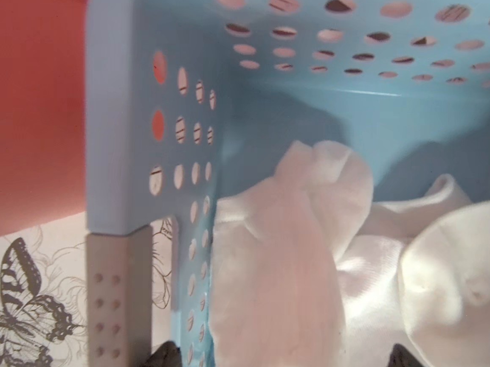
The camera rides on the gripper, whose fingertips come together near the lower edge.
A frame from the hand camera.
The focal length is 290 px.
In the end effector frame, the vertical misalignment between the approach axis and the blue basket @ (111,102) is seventy-seven millimetres up.
Depth-wise, along the approach, the blue basket @ (111,102) lies in front of the fingers by six millimetres.
With respect to the gripper tips, the lateral displacement of the blue basket @ (111,102) is forty millimetres to the left.
Relative to the gripper's fingertips, the white sock @ (278,257) is positioned two millimetres to the left, nineteen millimetres up and twenty-six millimetres forward.
